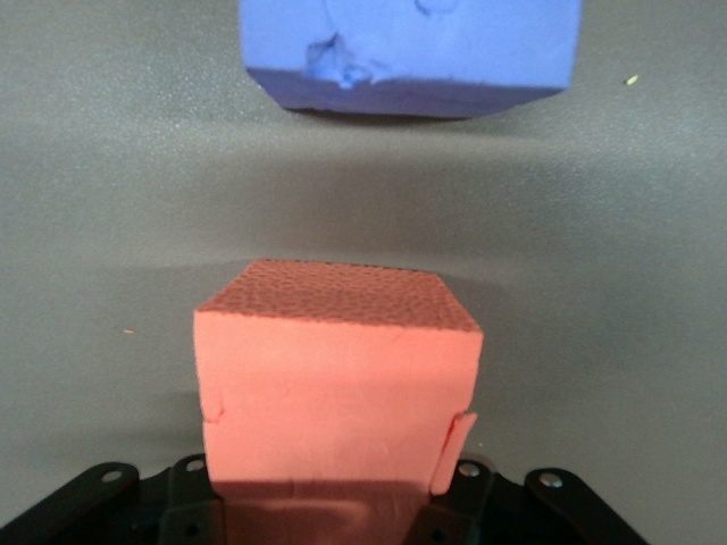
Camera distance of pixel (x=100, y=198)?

5.4 inches.

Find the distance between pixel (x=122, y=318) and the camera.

5.8 inches.

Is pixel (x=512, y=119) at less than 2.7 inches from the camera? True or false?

False.

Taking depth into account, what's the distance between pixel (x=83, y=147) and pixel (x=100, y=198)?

0.6 inches.

